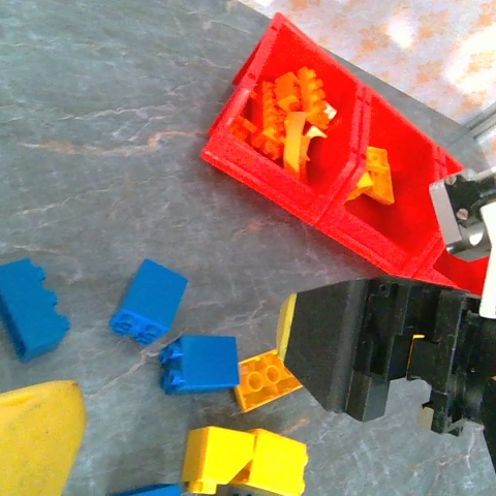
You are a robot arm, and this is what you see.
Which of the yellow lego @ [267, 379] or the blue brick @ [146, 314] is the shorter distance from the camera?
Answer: The blue brick sits closer.
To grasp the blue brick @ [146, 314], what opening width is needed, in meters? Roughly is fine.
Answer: Looks like 0.03m.
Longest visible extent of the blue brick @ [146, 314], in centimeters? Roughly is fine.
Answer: Around 5cm, longest side.
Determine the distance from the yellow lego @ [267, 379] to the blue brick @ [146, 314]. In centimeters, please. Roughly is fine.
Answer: Close to 10cm.
